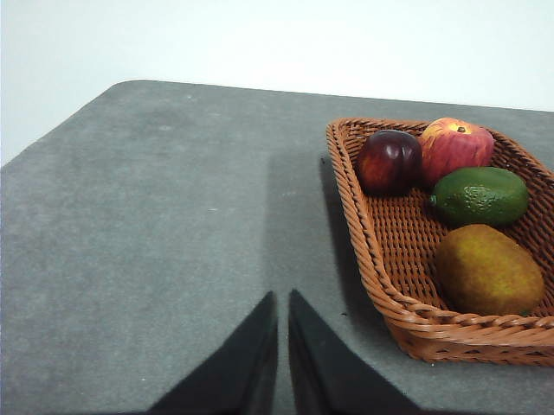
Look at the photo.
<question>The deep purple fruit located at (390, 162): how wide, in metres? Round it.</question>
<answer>Just about 0.06 m.</answer>
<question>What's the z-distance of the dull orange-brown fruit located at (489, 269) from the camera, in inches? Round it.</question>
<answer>The depth is 10 in.</answer>
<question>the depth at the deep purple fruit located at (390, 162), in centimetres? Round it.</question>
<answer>Roughly 36 cm.</answer>
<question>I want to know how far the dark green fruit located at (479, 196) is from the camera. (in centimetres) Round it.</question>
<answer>The depth is 33 cm.</answer>
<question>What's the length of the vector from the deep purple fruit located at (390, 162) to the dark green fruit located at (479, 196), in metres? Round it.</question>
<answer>Straight line: 0.08 m.</answer>
